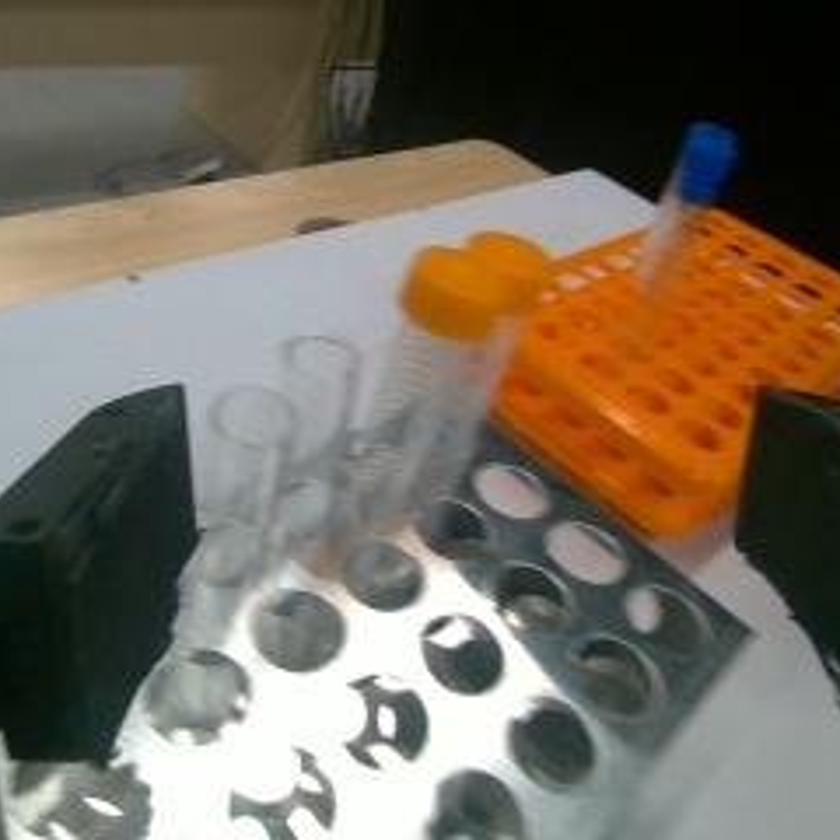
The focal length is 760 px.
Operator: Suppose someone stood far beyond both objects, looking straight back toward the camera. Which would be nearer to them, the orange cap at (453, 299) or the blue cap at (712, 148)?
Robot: the blue cap
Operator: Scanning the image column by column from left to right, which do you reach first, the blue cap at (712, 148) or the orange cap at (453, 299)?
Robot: the orange cap
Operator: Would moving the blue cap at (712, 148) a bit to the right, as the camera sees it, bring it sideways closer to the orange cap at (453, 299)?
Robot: no
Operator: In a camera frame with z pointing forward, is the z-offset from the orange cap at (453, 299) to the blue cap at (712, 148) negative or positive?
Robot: positive
